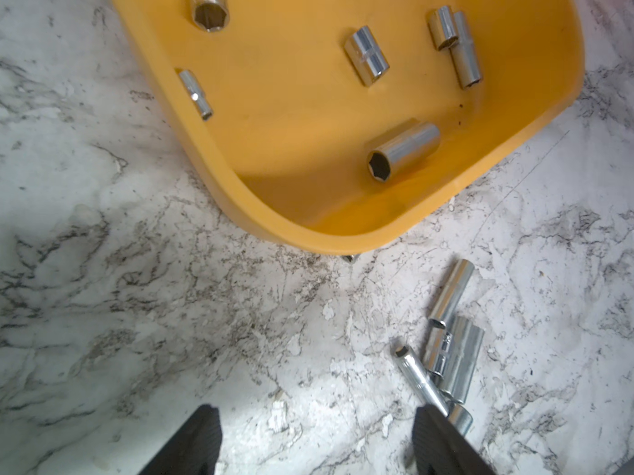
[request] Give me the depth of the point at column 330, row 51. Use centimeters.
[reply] 18 centimeters
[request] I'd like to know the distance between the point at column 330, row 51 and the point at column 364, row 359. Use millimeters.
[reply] 166 millimeters
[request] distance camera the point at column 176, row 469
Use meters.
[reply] 0.07 meters
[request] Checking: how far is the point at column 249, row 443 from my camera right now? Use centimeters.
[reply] 14 centimeters
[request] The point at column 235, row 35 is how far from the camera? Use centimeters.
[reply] 15 centimeters
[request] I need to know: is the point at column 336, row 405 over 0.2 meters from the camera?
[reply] No
